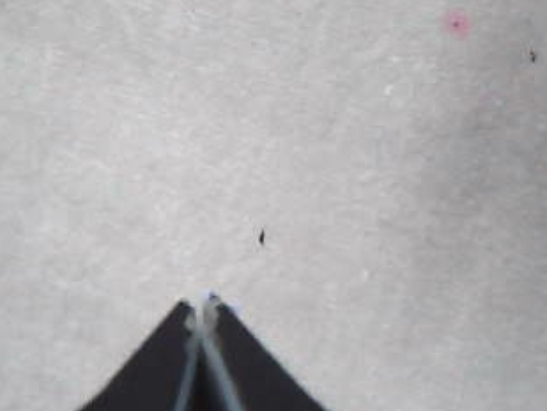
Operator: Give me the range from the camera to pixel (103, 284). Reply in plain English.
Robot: The camera sees pixel (103, 284) at a depth of 34.1 cm.
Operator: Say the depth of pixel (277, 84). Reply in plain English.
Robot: The range from the camera to pixel (277, 84) is 36.1 cm.
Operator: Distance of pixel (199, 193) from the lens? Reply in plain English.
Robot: Pixel (199, 193) sits 35.0 cm from the camera.
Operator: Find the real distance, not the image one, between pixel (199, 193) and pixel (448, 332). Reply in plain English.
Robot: The Euclidean distance from pixel (199, 193) to pixel (448, 332) measures 12.2 cm.
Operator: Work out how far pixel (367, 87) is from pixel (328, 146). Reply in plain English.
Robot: The actual distance between pixel (367, 87) and pixel (328, 146) is close to 3.3 cm.
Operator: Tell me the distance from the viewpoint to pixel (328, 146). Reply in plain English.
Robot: The camera sees pixel (328, 146) at a depth of 35.9 cm.
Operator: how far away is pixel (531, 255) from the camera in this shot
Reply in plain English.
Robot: The camera's distance to pixel (531, 255) comes out to 36.0 cm.
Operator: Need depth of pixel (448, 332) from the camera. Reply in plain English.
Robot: In this image, the depth of pixel (448, 332) is roughly 35.2 cm.
